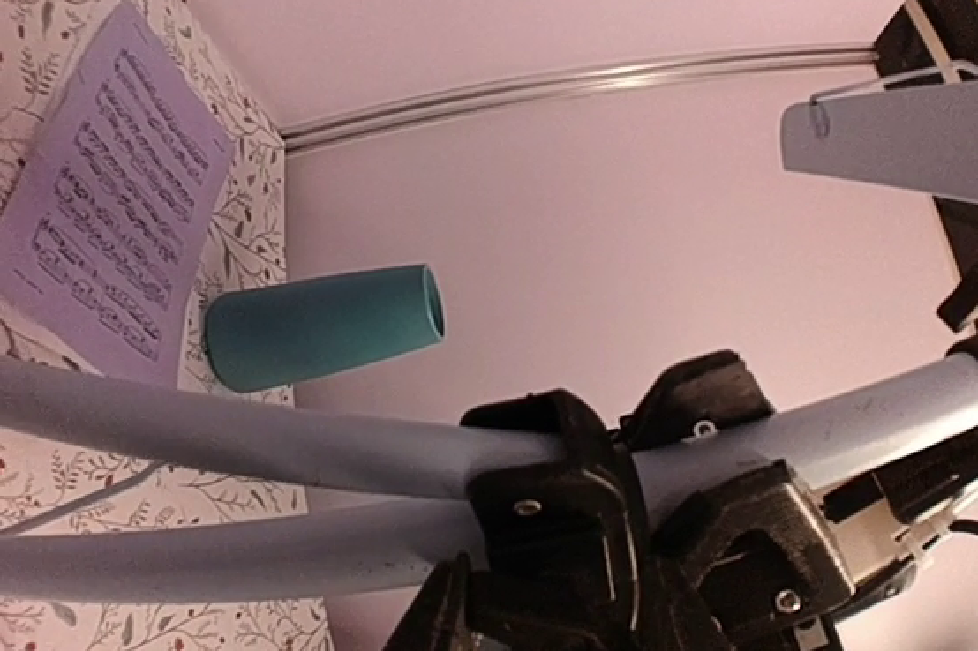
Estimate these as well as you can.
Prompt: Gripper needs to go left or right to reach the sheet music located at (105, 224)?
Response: left

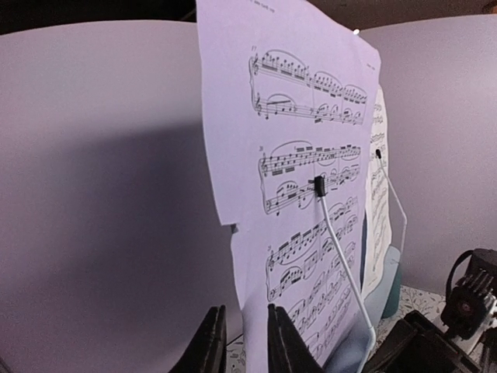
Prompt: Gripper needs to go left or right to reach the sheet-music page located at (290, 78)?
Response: right

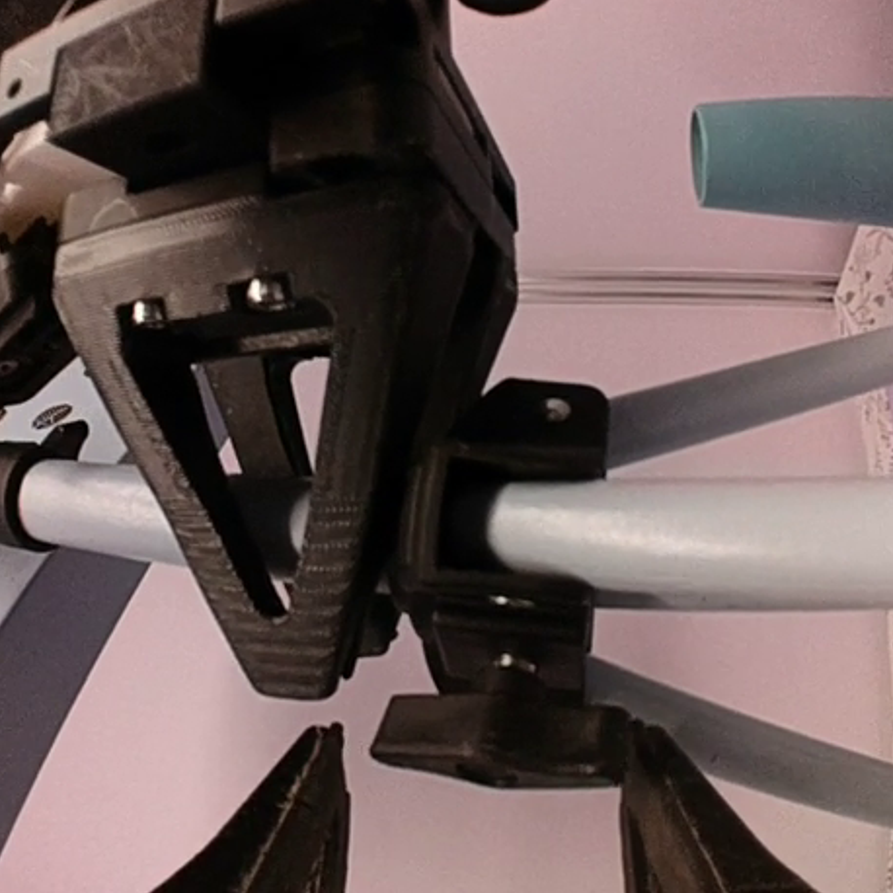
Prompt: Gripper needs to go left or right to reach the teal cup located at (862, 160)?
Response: right

